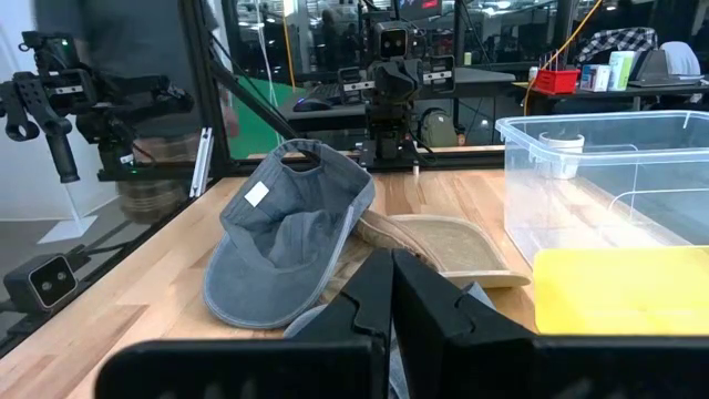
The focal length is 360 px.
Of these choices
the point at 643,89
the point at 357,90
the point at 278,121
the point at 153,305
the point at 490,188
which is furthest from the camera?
the point at 643,89

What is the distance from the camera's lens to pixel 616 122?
0.46 meters

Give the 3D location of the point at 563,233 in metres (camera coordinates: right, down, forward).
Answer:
(0.195, 0.031, 0.343)

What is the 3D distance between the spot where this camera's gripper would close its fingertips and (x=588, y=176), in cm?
27.8

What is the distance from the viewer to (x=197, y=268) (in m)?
0.44

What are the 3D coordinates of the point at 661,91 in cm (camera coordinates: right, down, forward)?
(214.9, -78.3, 253.2)

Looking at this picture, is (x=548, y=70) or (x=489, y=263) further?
(x=548, y=70)

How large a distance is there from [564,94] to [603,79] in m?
0.32

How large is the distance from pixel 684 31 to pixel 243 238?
4.62 m

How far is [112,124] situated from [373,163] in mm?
557

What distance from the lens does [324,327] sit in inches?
2.39

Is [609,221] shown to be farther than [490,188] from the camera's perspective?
No

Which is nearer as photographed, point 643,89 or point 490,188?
point 490,188

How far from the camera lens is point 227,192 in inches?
27.46

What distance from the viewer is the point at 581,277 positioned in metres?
0.31

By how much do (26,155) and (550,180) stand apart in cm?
334.4

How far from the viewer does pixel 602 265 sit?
1.019 feet

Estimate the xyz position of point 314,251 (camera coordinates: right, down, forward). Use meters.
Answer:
(-0.054, 0.058, 0.422)

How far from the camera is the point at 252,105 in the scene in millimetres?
717

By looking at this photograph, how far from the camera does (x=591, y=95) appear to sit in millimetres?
2491

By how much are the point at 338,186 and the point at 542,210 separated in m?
0.24

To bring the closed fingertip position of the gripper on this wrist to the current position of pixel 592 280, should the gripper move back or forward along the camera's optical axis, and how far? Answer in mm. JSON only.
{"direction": "forward", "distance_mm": 203}

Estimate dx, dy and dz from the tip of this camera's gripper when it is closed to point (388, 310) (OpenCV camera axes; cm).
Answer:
(-0.5, 0.2, -4.1)

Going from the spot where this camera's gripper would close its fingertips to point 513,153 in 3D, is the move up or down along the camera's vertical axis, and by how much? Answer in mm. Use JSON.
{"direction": "up", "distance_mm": 75}

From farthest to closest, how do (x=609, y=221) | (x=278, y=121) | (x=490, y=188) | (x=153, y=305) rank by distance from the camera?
1. (x=278, y=121)
2. (x=490, y=188)
3. (x=153, y=305)
4. (x=609, y=221)

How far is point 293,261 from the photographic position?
42.1cm

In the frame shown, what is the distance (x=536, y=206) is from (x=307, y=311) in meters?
0.26
